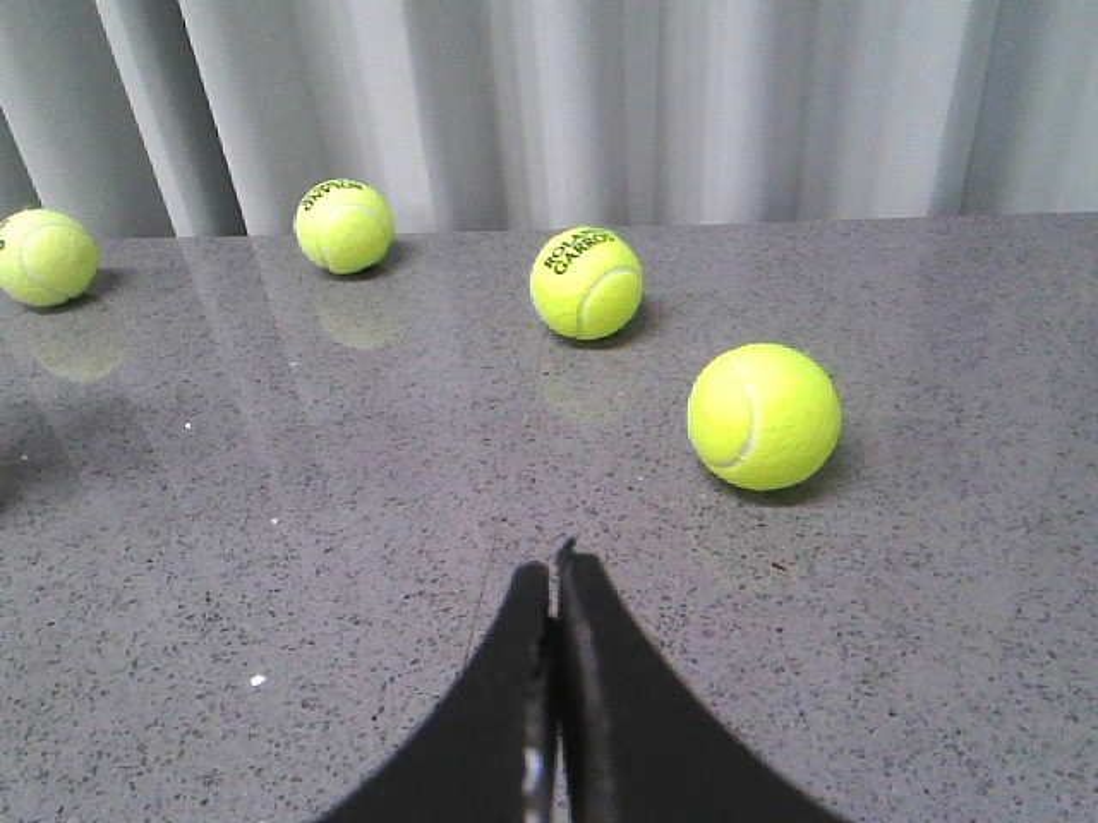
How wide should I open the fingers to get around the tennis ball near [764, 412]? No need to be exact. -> roughly 7 centimetres
